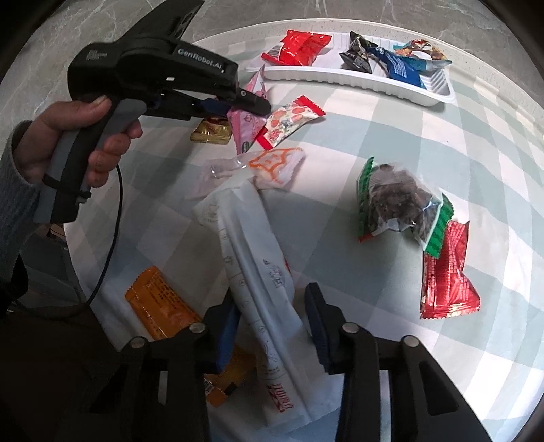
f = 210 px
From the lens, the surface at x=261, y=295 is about 101 millimetres away.
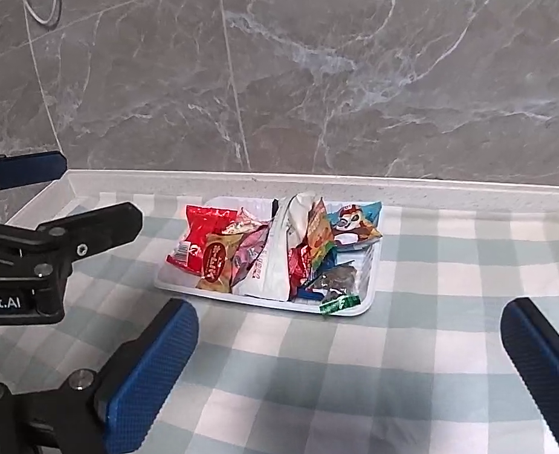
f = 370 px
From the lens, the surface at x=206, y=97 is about 522 millimetres away.
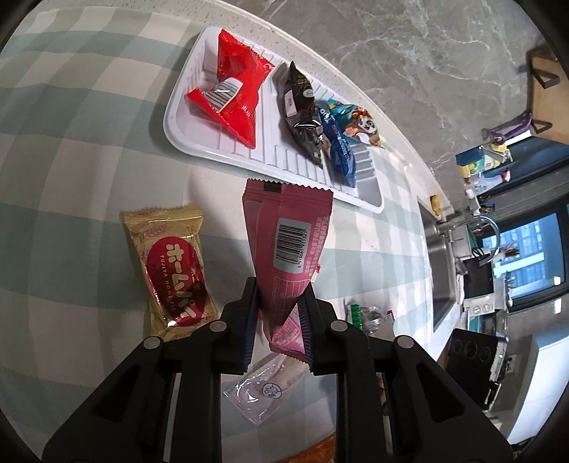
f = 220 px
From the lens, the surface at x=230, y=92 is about 143 millimetres away.
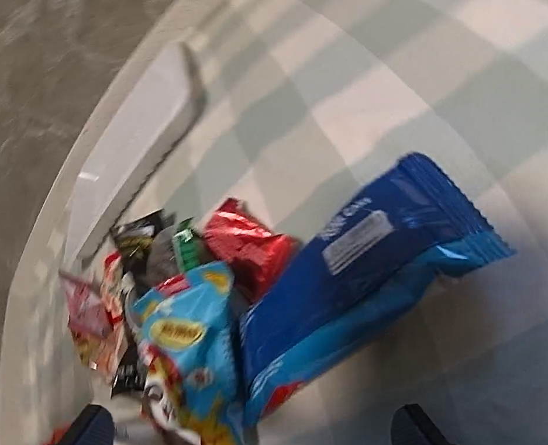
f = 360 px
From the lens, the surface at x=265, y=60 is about 262 millimetres away.
